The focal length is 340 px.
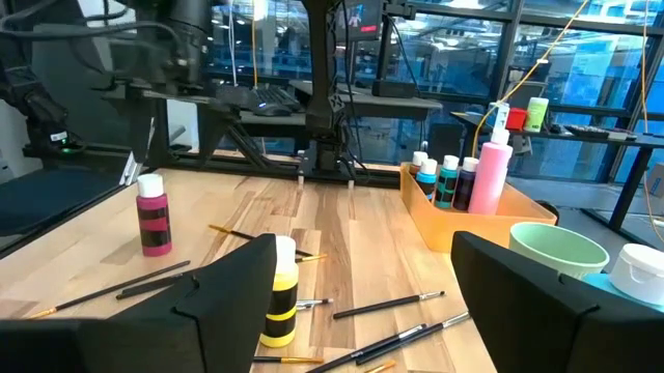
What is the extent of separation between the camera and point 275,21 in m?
3.152

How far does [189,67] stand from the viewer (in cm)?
35.7

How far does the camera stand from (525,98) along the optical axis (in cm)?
241.0

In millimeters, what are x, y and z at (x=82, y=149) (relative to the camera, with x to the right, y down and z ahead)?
(-569, -81, 740)

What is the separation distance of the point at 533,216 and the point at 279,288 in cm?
43.2

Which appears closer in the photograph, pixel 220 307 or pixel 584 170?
pixel 220 307

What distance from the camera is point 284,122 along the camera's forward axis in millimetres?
1051

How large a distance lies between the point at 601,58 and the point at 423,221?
13.368ft

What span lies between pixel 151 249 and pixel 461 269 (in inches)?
16.29

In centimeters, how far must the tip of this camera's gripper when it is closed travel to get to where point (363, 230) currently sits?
43.2

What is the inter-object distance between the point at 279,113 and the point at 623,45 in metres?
3.983

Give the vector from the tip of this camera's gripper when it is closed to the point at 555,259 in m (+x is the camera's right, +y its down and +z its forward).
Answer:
(0.176, 0.045, 0.177)

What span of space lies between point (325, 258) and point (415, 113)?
0.919 m

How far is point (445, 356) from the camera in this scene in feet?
1.017

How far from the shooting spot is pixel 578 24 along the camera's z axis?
131.07 inches

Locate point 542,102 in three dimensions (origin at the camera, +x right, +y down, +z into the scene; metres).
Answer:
(1.312, -0.540, 2.146)

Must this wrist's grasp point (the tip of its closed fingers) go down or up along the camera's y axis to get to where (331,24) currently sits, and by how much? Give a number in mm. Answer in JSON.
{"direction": "up", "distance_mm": 309}

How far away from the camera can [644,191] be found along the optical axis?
3.042 m

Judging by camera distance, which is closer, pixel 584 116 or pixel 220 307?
pixel 220 307

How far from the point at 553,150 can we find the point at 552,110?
1.427ft

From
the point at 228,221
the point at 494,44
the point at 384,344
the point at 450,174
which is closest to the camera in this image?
the point at 384,344

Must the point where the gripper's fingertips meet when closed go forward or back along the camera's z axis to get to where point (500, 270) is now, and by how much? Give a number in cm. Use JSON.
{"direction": "back", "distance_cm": 2.9}

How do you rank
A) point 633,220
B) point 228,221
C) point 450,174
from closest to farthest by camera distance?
point 228,221, point 450,174, point 633,220

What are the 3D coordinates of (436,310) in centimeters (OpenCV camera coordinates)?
(10.9, 13.8, 37.2)

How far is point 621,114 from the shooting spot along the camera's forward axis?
3.544 metres

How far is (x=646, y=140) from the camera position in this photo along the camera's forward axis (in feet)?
7.216

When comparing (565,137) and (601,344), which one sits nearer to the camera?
(601,344)
